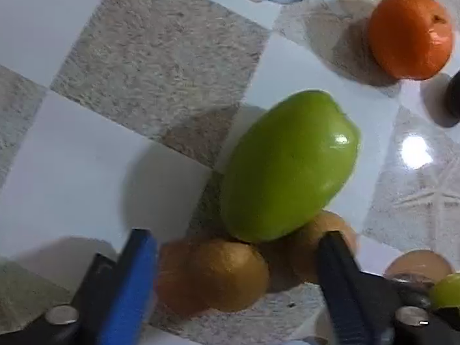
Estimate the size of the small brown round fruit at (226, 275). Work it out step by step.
Actual size ~ 2.4 cm
Edge pixels: (192, 275), (269, 275)
Apparent size = 269 - 192 = 77 px
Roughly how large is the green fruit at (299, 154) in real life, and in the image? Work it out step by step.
Actual size ~ 5.1 cm
Edge pixels: (225, 225), (343, 114)
Apparent size = sqrt((343 - 225)**2 + (225 - 114)**2) = 162 px
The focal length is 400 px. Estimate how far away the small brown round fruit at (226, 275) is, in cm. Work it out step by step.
Depth = focal length * actual size / apparent size = 400 * 2.4 / 77 = 12.5 cm
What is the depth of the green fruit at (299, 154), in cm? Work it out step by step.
Depth = focal length * actual size / apparent size = 400 * 5.1 / 162 = 12.6 cm
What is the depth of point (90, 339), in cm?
6.9
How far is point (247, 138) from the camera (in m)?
0.125
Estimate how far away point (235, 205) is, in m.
0.120
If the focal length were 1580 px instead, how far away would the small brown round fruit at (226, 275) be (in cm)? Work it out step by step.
Depth = focal length * actual size / apparent size = 1580 * 2.4 / 77 = 49.2 cm
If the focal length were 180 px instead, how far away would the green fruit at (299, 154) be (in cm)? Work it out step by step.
Depth = focal length * actual size / apparent size = 180 * 5.1 / 162 = 5.7 cm
